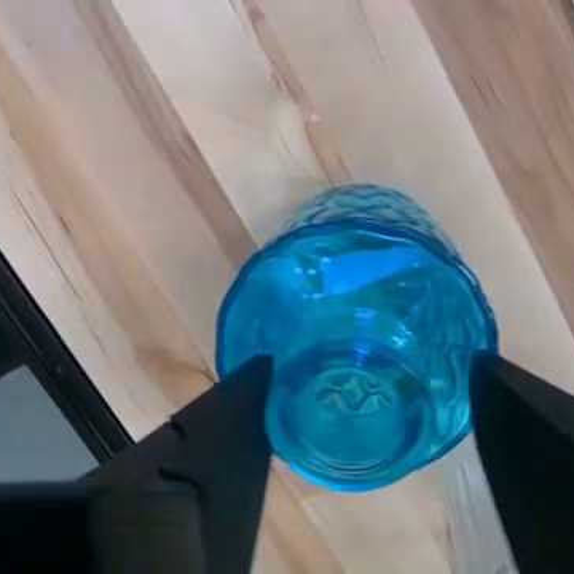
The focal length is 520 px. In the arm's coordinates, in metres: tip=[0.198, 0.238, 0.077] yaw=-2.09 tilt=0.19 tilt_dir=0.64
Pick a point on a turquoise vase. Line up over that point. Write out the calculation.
Turquoise vase: pixel (356, 338)
Going straight down, the gripper lands at: (376, 376)
Gap right in the picture ≈ -0.004 m
Gap up in the picture ≈ 0.009 m
Picture right, in the arm's axes = (cos(yaw), sin(yaw)) = (cos(-2.09), sin(-2.09)) = (-0.496, -0.868)
Picture up, in the arm's axes = (-sin(yaw), cos(yaw)) = (0.868, -0.496)
Move = gap right × picture right + gap up × picture up = -0.004 × (-0.496, -0.868) + 0.009 × (0.868, -0.496) = (0.010, -0.001) m
Goal = tip + move = (0.198, 0.238) + (0.010, -0.001) = (0.208, 0.237) m
Length of the move = √(0.010² + (-0.001)²) = 0.010 m
Lined up to begin with (within 0.02 m)? 0.010 < 0.02, so yes
